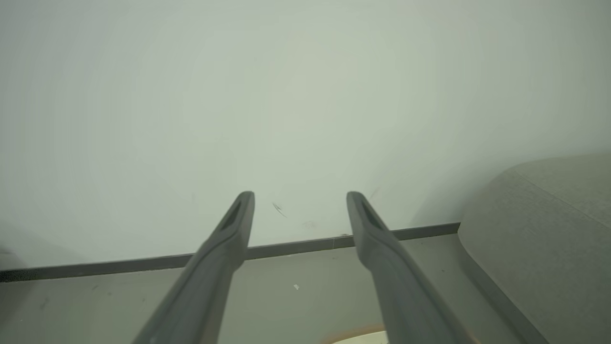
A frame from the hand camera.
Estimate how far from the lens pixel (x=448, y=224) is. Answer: roughly 29.7 in
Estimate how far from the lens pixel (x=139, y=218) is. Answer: roughly 22.3 in
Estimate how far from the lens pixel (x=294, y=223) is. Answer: roughly 25.4 in
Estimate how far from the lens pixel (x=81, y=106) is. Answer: roughly 16.4 in
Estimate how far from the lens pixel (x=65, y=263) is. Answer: roughly 24.2 in
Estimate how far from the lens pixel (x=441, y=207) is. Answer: roughly 27.6 in
